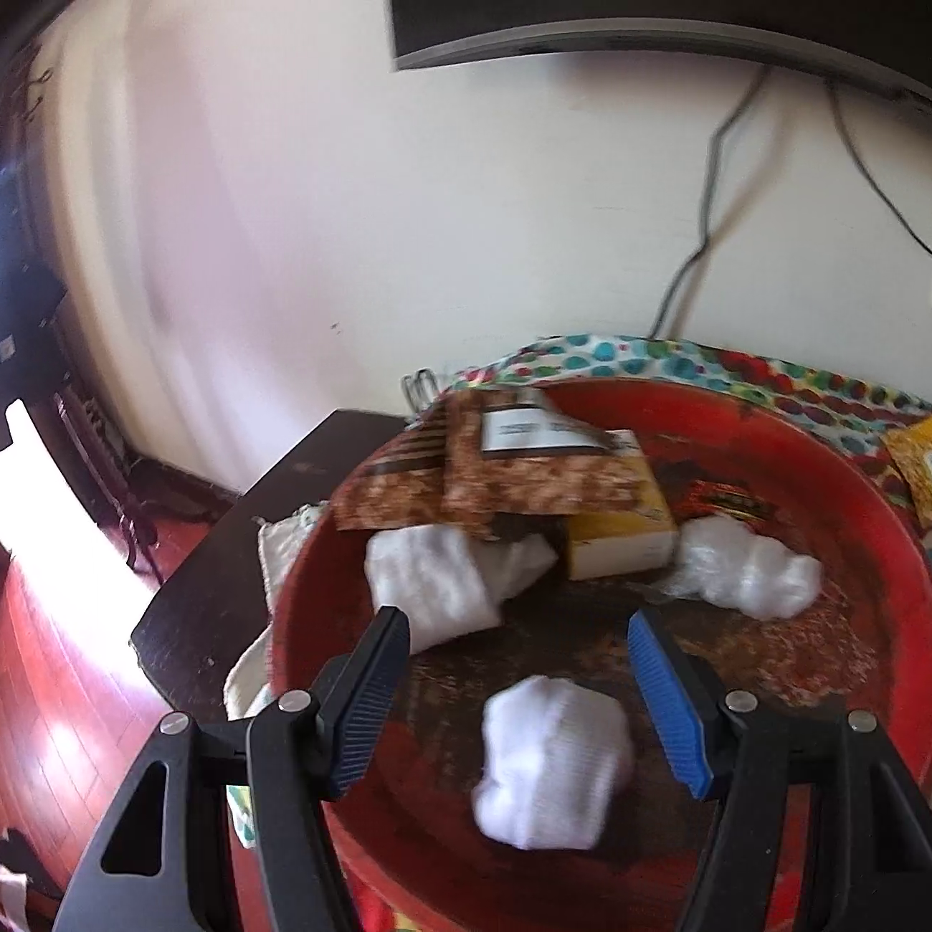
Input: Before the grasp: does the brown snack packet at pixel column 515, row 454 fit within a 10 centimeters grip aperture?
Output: yes
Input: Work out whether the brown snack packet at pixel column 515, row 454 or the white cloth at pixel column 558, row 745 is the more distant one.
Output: the brown snack packet
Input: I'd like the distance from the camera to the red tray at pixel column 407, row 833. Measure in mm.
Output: around 125 millimeters
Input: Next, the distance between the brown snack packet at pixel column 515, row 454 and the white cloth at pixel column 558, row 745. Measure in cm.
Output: around 9.8 centimeters
